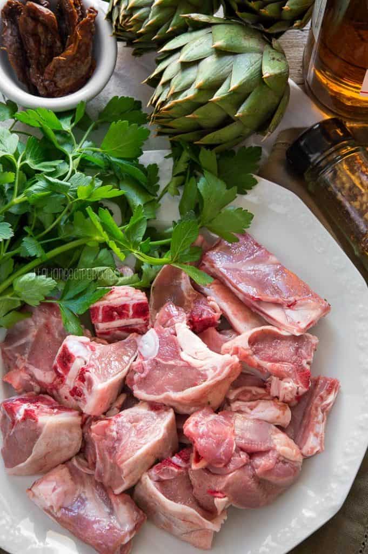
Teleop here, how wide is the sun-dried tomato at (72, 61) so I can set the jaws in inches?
1.0 inches
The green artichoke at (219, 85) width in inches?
3.5 inches
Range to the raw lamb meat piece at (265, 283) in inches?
26.0 inches
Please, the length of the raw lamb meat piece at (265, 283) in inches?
3.4 inches
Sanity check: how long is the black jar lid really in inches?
1.9 inches
